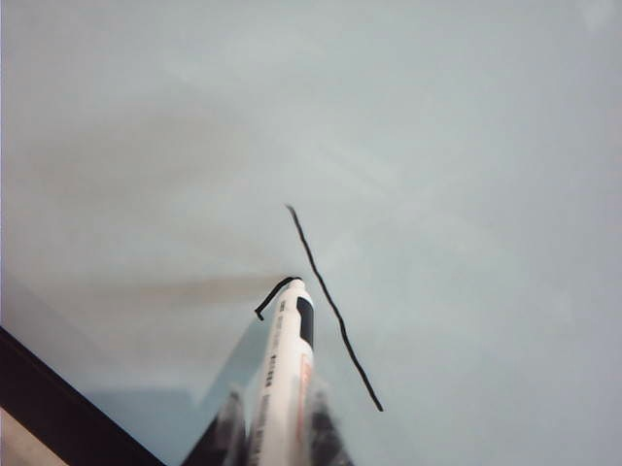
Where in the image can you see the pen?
(284, 369)

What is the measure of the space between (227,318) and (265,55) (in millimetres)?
125

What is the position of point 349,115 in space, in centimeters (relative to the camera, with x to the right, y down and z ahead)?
(1.2, -4.4, 16.6)

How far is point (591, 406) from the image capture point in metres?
0.16

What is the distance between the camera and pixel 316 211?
0.599 feet

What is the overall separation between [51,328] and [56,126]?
0.14m

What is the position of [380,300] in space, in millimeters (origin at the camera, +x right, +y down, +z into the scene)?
(26, 28, 182)

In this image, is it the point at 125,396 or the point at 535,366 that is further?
the point at 125,396

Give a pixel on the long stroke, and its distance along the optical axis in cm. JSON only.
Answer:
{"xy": [337, 315], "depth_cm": 19.3}

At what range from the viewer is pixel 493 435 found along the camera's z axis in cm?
18.0

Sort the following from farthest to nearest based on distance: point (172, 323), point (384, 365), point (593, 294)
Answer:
point (172, 323) → point (384, 365) → point (593, 294)

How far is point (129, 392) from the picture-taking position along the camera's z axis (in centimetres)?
27.8

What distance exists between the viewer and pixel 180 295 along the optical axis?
0.23 meters

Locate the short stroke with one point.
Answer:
[269,298]

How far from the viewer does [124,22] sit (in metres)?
0.20

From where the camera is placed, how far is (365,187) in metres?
0.17

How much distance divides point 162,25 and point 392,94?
0.340ft

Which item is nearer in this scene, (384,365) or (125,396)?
(384,365)

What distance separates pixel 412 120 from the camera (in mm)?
158
